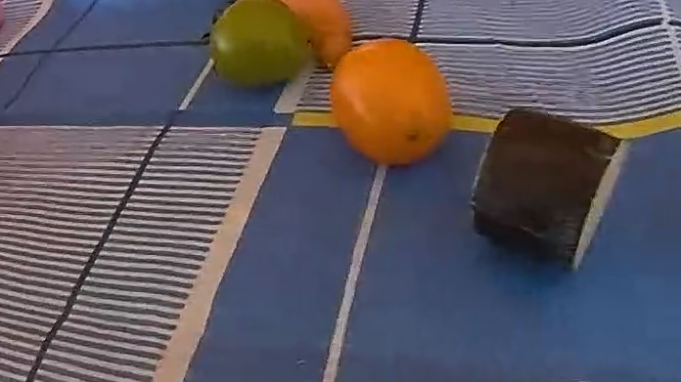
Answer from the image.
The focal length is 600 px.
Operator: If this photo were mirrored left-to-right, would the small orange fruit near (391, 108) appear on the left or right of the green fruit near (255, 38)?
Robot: left
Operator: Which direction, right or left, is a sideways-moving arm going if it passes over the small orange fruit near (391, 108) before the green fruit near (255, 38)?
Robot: left
